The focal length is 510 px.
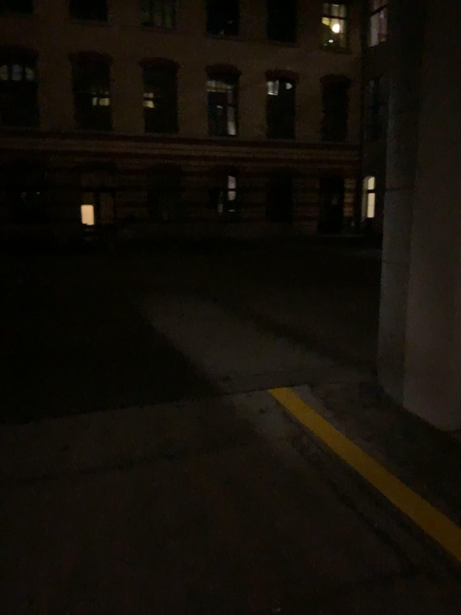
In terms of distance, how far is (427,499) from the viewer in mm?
2438

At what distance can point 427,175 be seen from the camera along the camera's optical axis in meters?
3.07

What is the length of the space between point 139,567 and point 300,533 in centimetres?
70

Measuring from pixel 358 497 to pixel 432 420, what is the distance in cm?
95

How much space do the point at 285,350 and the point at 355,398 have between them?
130 cm

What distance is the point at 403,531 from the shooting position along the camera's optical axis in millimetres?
2256

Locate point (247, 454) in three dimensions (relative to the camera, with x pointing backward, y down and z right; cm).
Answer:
(-290, 87, 10)

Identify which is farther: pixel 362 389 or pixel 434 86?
pixel 362 389

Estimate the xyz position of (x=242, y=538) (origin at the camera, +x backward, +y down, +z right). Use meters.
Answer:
(-2.20, 1.02, 0.06)

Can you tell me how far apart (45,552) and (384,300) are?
2.66 metres

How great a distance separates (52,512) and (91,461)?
45cm

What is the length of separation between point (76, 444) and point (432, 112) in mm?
2836

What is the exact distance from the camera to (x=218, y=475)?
268cm

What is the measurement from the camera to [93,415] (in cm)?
340

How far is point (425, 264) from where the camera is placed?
313cm

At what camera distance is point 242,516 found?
7.70ft

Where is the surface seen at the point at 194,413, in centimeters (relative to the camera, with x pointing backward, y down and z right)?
(-345, 75, -23)

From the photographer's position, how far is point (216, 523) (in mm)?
2293

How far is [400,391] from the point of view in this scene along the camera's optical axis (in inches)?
140
